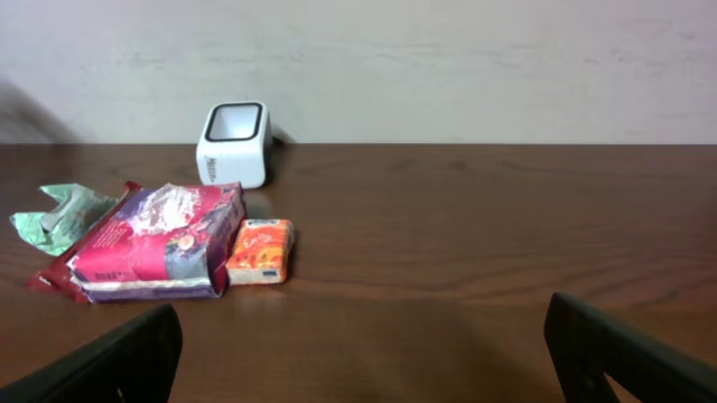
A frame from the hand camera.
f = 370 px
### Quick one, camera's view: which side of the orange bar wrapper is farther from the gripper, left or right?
left

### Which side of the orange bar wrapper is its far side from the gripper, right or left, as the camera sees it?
left

